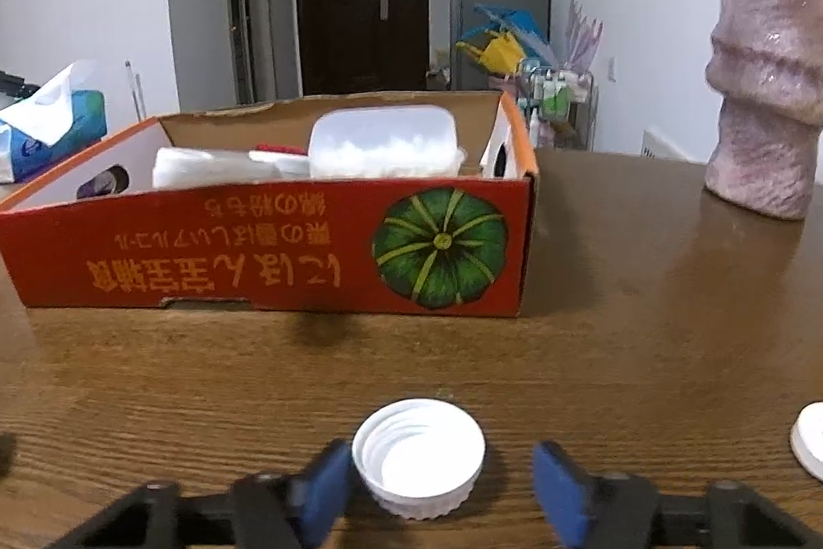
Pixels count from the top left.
Query: Which is true of the upturned white bottle cap at [419, 458] compared with the pink vase at [778, 85]: it is farther from the camera, or it is closer to the camera?
Result: closer
Query: To bring the pink vase at [778, 85] to the red cardboard box at [272, 263], is the motion to the right or to the left in the image?
Result: left
Query: Quick one: in the image, is the pink vase at [778, 85] right of the upturned white bottle cap at [419, 458] or left of it?
Result: right
Query: Robot gripper fingers open to 80 millimetres: is the upturned white bottle cap at [419, 458] too wide to fit between them?
Result: no
Query: With respect to the camera, is the red cardboard box at [272, 263] moved farther or closer when it's brought to the upturned white bottle cap at [419, 458]?
Result: closer
Query: In the image, should the upturned white bottle cap at [419, 458] move up or down to reach the pink vase at [778, 85]?
Result: up
